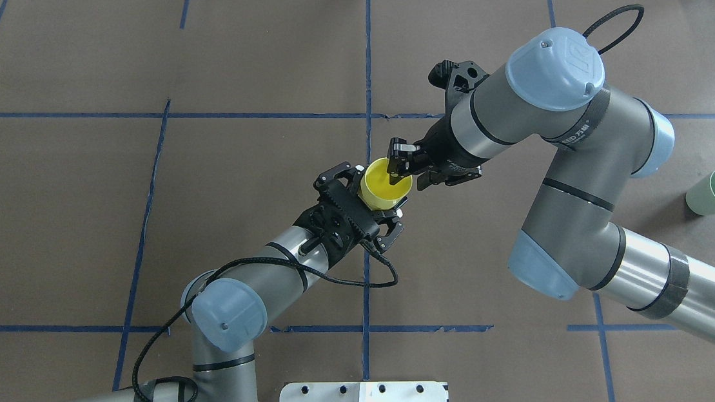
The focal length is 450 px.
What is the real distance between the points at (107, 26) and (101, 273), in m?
0.533
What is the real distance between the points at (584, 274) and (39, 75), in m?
1.063
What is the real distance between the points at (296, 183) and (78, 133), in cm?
44.2
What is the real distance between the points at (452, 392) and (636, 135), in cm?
49.9
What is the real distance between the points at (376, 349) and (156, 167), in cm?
52.6
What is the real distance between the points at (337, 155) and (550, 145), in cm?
41.5
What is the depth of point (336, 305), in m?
0.767
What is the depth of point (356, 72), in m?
0.932
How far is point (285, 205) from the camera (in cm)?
82.9
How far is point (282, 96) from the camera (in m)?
0.909
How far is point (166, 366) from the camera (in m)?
0.734
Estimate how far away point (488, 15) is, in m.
0.984
